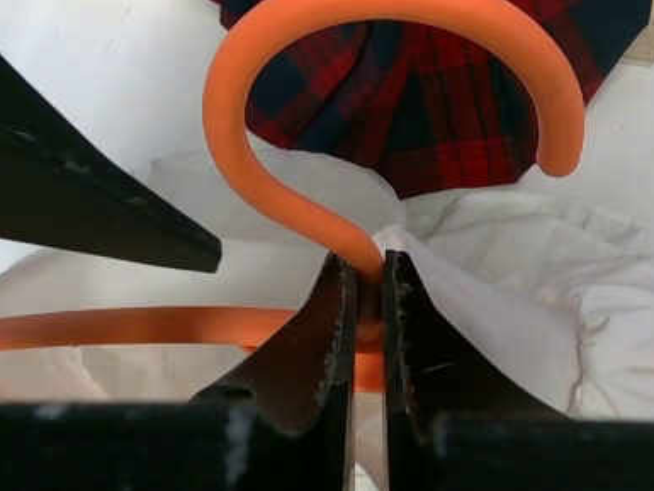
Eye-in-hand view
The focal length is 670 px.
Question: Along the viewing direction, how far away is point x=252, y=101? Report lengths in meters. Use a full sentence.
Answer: Point x=252, y=101 appears at a camera distance of 0.405m.

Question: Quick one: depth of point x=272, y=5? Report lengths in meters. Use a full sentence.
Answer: In camera coordinates, point x=272, y=5 has a depth of 0.098m.

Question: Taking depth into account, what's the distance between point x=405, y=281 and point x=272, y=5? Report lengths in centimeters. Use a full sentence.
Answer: In the real scene, point x=405, y=281 and point x=272, y=5 are separated by 5.2cm, point to point.

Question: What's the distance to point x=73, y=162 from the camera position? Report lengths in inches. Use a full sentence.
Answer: Point x=73, y=162 sits 5.4in from the camera.

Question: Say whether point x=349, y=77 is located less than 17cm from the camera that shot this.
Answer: no

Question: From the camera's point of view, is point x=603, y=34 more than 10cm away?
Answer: yes

